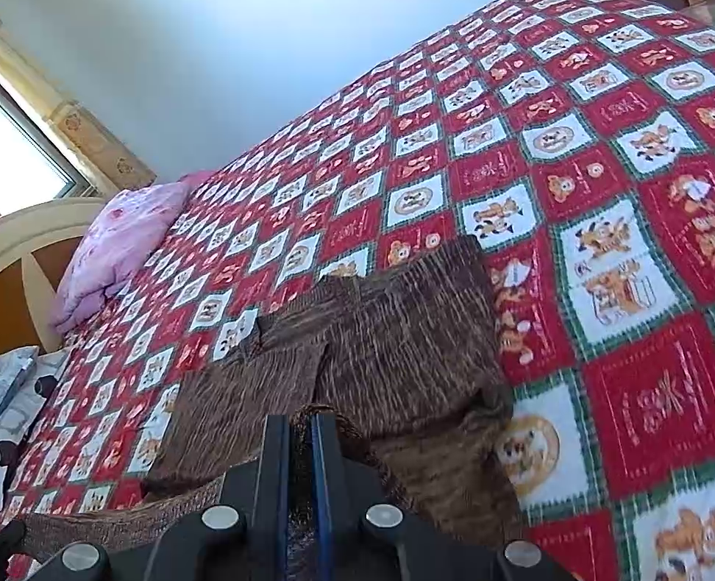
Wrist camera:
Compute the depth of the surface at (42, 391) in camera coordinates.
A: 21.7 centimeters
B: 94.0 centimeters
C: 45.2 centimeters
B
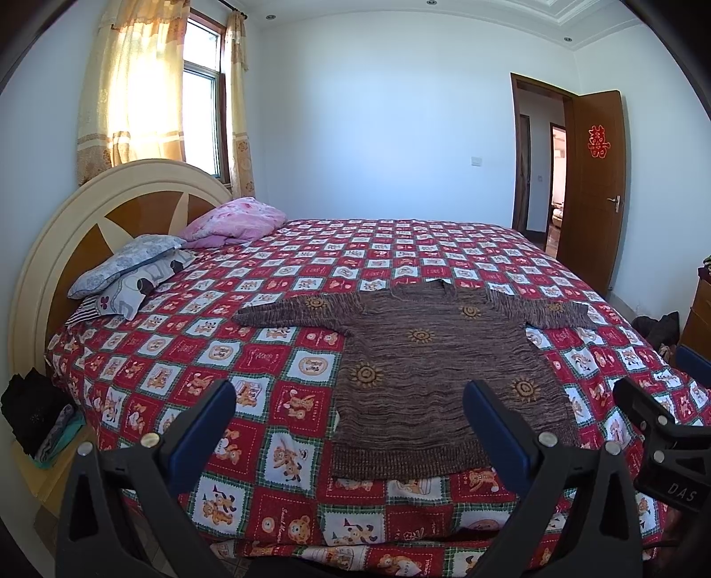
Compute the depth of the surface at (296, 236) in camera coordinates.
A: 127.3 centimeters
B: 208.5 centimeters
A
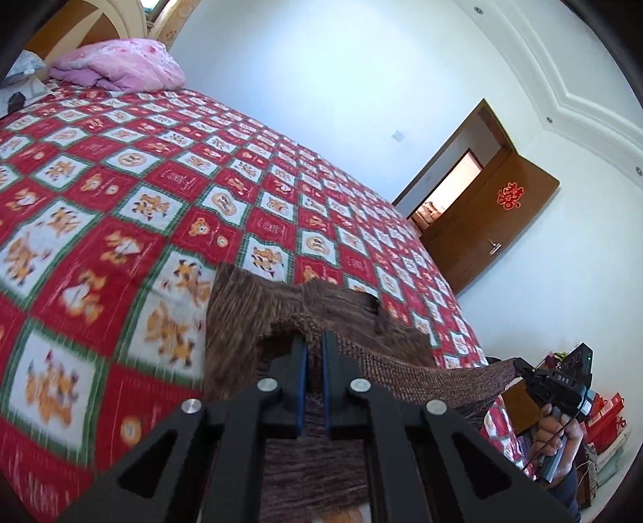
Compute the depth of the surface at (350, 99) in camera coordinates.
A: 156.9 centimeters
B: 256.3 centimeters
A
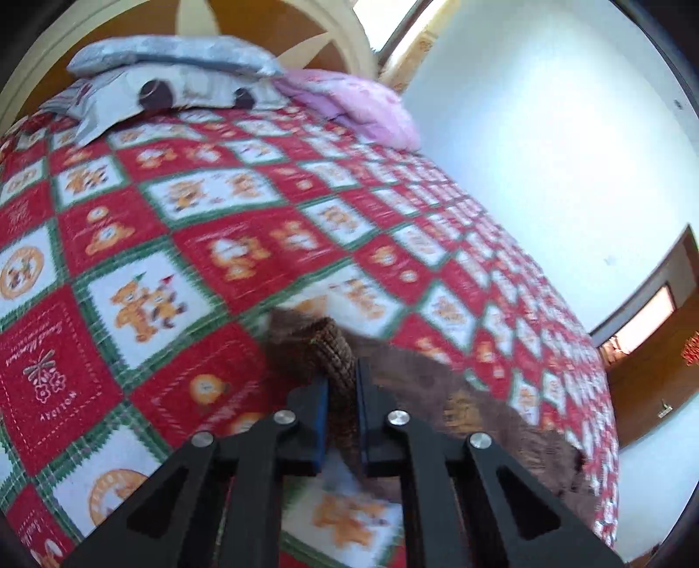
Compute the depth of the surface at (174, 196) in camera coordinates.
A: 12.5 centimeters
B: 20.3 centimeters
B
